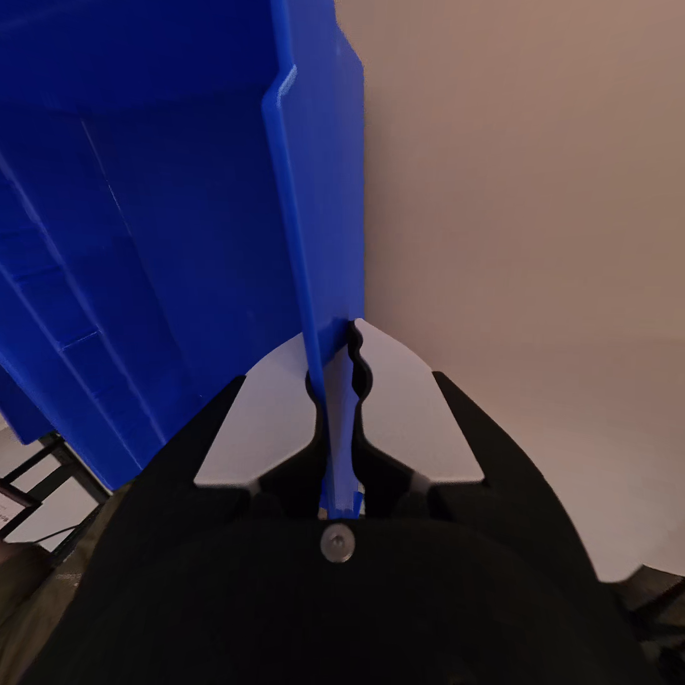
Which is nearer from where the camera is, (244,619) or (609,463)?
(244,619)

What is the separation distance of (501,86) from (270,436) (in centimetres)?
17.9

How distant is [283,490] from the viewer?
6.9 centimetres

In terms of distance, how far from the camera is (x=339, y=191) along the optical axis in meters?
0.104

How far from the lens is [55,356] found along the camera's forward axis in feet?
0.610

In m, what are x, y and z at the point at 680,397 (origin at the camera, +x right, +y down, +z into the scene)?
(0.211, 0.034, 0.180)

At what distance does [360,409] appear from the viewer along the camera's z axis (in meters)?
0.082

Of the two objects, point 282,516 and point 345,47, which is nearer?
point 282,516

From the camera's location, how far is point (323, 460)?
0.081m

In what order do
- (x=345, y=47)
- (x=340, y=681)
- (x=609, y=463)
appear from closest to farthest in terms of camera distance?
(x=340, y=681)
(x=345, y=47)
(x=609, y=463)

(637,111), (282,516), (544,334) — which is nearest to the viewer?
(282,516)

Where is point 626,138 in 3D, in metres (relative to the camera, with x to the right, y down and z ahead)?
(0.127, -0.091, 0.129)

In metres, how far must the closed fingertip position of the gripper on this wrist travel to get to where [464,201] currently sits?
0.101

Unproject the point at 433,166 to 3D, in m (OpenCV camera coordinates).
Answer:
(0.049, -0.095, 0.156)

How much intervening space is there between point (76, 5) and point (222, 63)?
50 mm

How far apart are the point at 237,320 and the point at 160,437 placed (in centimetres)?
13.8

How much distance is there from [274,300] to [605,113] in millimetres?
192

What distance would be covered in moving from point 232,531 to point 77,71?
212 millimetres

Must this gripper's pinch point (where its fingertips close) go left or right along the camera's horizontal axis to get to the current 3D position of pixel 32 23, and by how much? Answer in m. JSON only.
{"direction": "left", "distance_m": 0.119}

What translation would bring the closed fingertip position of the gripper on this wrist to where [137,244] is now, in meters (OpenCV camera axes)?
(-0.149, -0.065, 0.066)

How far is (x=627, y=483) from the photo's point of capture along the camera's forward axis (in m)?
0.226

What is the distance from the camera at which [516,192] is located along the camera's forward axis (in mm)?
151

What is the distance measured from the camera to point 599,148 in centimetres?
13.3

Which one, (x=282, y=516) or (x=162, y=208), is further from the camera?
(x=162, y=208)

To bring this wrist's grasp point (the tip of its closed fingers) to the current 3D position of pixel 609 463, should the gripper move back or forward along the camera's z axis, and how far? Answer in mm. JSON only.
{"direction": "forward", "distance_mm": 77}

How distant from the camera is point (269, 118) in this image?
6.3cm

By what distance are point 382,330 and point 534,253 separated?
0.347ft
